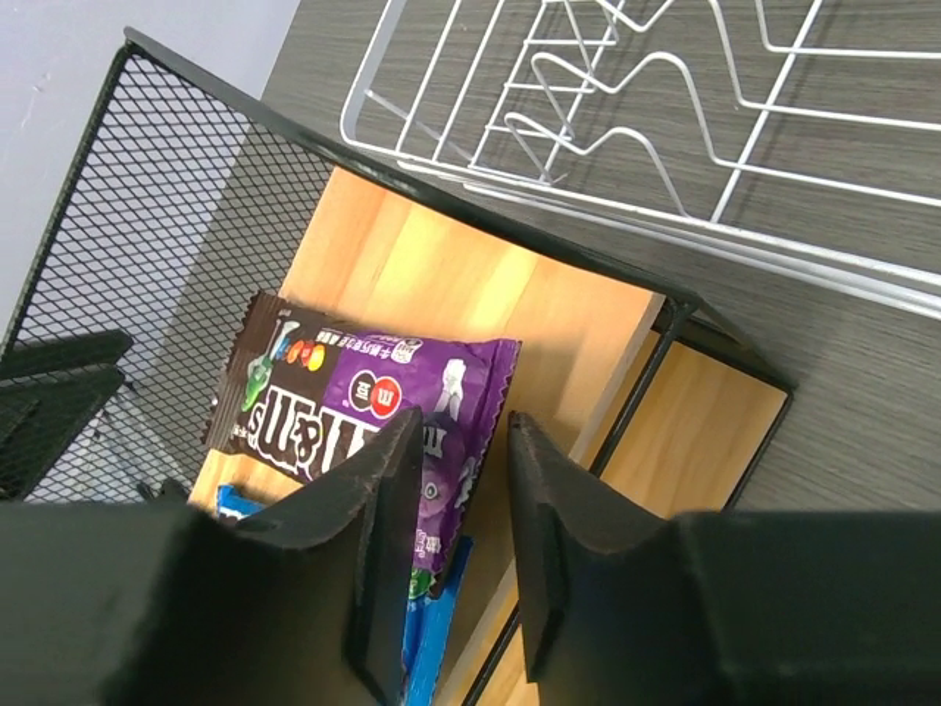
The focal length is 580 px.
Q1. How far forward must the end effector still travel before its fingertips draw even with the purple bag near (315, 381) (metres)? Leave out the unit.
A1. 0.026

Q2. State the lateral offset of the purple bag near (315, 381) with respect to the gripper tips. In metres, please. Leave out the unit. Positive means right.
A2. -0.046

